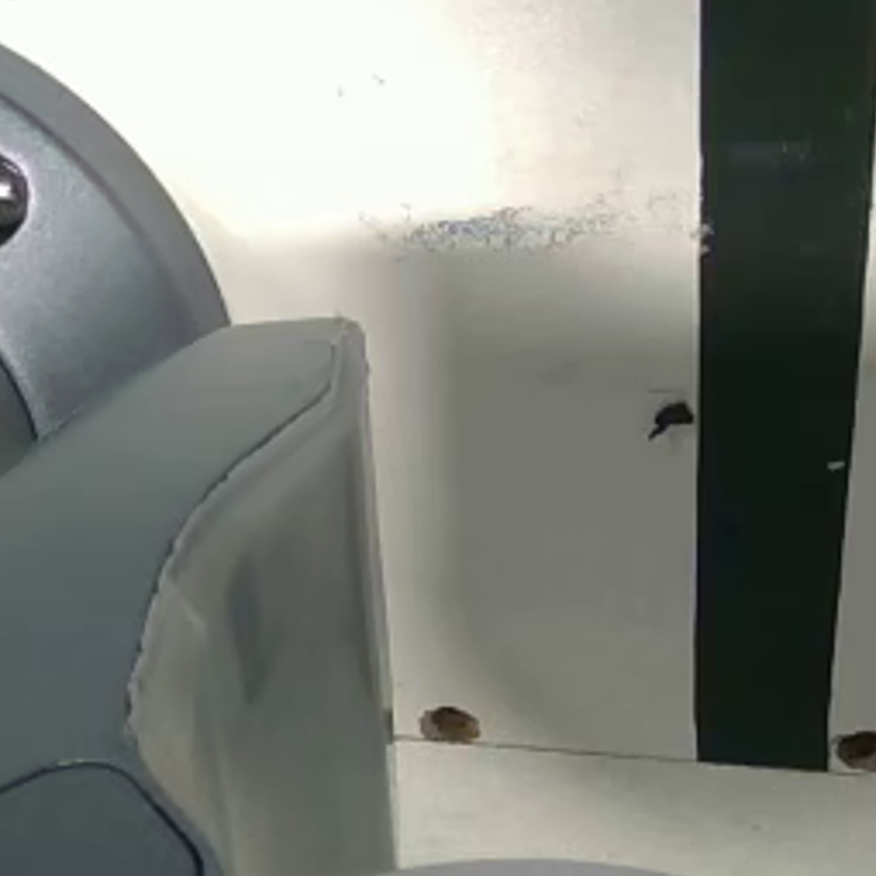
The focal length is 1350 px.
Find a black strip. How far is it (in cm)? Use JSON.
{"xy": [784, 215], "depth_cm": 16.5}
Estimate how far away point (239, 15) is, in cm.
16.7
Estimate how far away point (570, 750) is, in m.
0.221
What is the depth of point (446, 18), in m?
0.161
